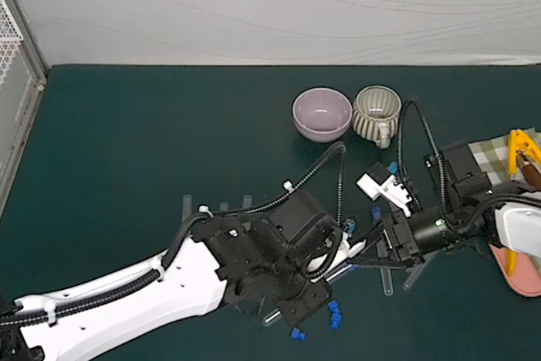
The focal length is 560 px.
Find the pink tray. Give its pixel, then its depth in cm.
(531, 160), 106.1 cm
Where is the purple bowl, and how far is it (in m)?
(322, 115), 1.120 m
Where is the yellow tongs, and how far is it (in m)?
(518, 141), 1.067 m
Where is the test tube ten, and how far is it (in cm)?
(414, 270), 92.8 cm
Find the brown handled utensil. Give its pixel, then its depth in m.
(535, 178), 1.039 m
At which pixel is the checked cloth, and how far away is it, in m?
(495, 151), 1.083 m
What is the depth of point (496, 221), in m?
0.657
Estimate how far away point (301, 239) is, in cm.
62.0
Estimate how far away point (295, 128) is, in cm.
107.7
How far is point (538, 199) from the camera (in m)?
0.620
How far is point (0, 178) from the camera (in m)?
1.110
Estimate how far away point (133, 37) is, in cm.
120.5
